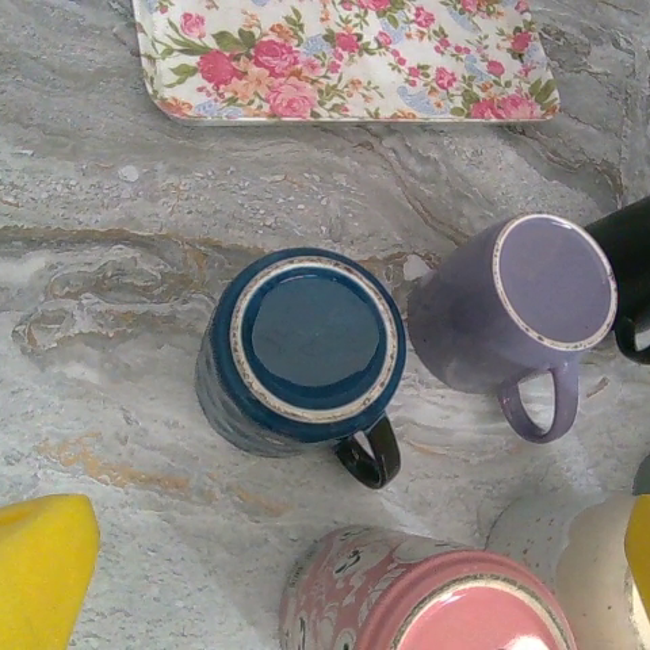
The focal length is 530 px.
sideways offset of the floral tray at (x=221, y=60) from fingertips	8.8 centimeters to the left
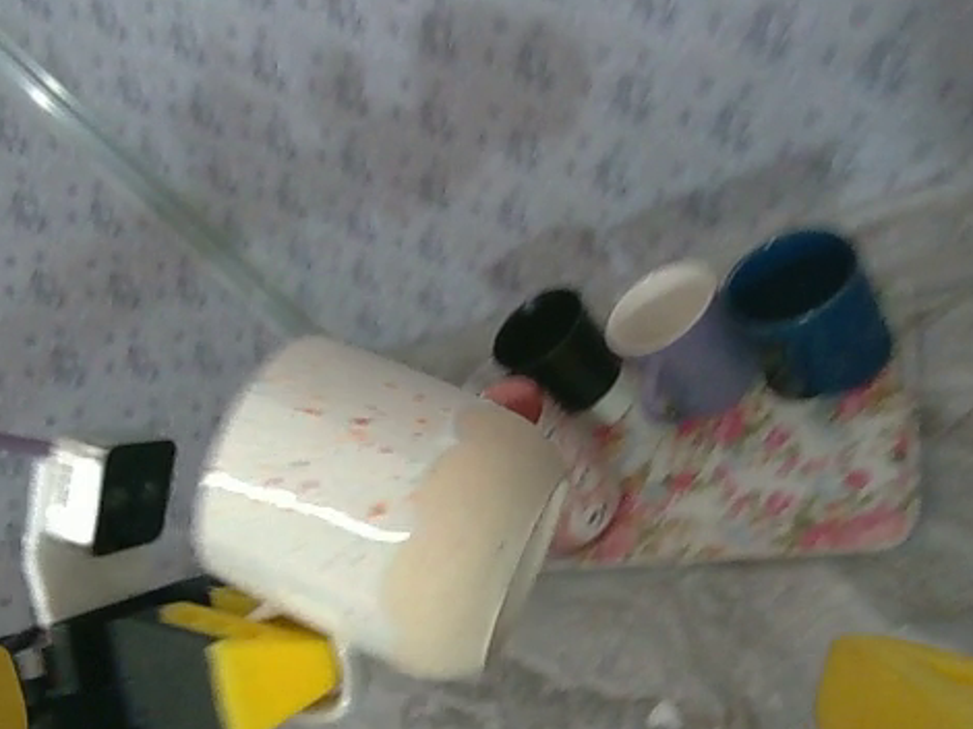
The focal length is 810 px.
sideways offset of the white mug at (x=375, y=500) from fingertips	1.1 centimeters to the left
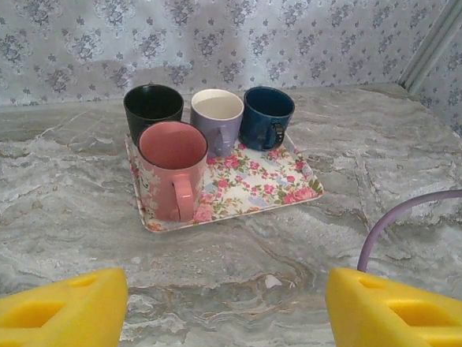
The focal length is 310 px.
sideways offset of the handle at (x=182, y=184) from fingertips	4.9 centimeters to the left
